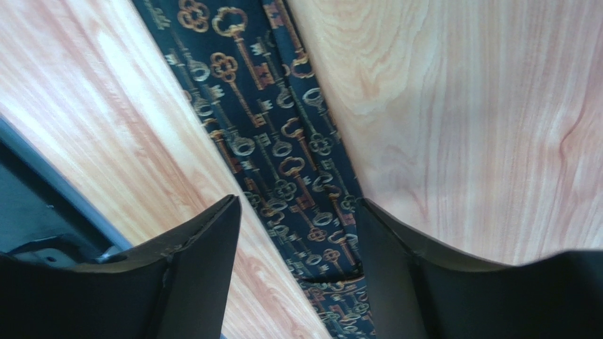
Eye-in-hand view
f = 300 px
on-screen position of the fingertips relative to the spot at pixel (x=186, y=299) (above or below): Above.
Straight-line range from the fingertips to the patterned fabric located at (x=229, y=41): 7.8cm.
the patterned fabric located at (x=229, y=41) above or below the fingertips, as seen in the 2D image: Above.
